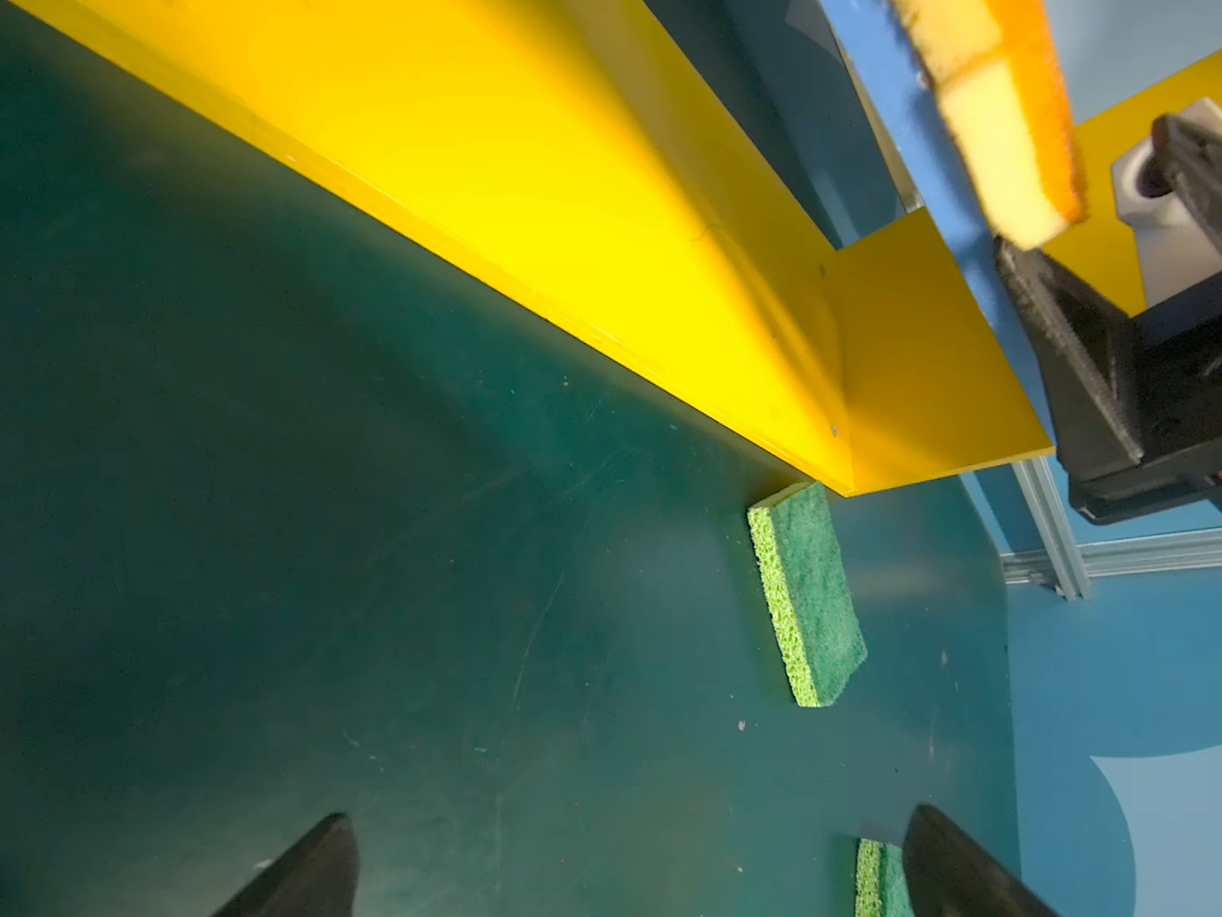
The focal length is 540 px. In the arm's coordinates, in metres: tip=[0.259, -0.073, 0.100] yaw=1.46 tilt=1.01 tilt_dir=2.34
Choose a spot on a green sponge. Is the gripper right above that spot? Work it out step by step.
Green sponge: at (822, 643)
Going straight down, the gripper lands at: (395, 773)
Offset right in the image ≈ 0.235 m
Offset up in the image ≈ 0.039 m
Image right, in the arm's axes = (cos(yaw), sin(yaw)) = (cos(1.46), sin(1.46)) = (0.111, 0.994)
Image up, in the arm's axes = (-sin(yaw), cos(yaw)) = (-0.994, 0.111)
Move = offset right · image right + offset up · image up = 0.235 · (0.111, 0.994) + 0.039 · (-0.994, 0.111) = (-0.013, 0.238) m
Goal = tip + move = (0.259, -0.073) + (-0.013, 0.238) = (0.246, 0.165) m
Distance to move = √((-0.013)² + 0.238²) = 0.238 m
Lined up (within 0.02 m)? 0.238 ≥ 0.02, so no
